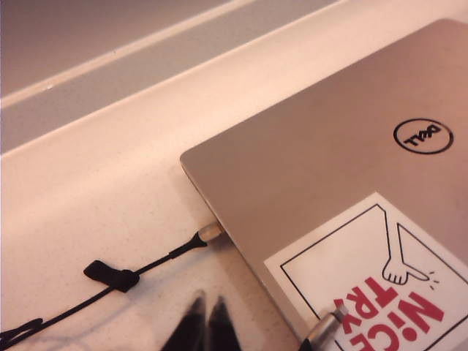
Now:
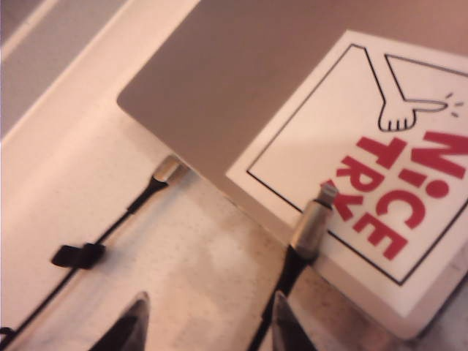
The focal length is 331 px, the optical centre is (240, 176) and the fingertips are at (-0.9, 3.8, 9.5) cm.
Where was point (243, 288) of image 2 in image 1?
out of view
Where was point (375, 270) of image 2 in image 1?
out of view
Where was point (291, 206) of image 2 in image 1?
[309, 307]
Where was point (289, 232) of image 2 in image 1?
[304, 327]
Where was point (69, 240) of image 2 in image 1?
[101, 256]
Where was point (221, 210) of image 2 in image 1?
[244, 283]
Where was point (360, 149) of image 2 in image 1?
[366, 285]
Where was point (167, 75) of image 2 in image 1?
[230, 155]
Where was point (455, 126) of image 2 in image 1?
[430, 296]
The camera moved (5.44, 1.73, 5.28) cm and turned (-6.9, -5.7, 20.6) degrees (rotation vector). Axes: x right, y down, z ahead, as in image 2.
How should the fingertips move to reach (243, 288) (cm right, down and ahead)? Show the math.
In image 1: out of view, so can't triangulate
Depth by eye ≈ 14.7 cm
Right of the camera = (x - centre x) * depth / focal length = (243 - 240) * 14.7 / 331 = 0.1 cm
Down from the camera = (y - centre y) * depth / focal length = (288 - 176) * 14.7 / 331 = 5.0 cm
From the fingertips = (right, down, depth) - fingertips = (0.1, 5.0, 14.7) - (-0.9, 3.8, 9.5) = (1.0, 1.2, 5.2) cm
Between the fingers? no
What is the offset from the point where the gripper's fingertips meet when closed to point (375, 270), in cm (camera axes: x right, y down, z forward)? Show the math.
In image 1: out of view, so can't triangulate
Depth by eye ≈ 10.4 cm
Right of the camera = (x - centre x) * depth / focal length = (375 - 240) * 10.4 / 331 = 4.2 cm
Down from the camera = (y - centre y) * depth / focal length = (270 - 176) * 10.4 / 331 = 3.0 cm
From the fingertips = (right, down, depth) - fingertips = (4.2, 3.0, 10.4) - (-0.9, 3.8, 9.5) = (5.1, -0.8, 0.9) cm
Between the fingers? no
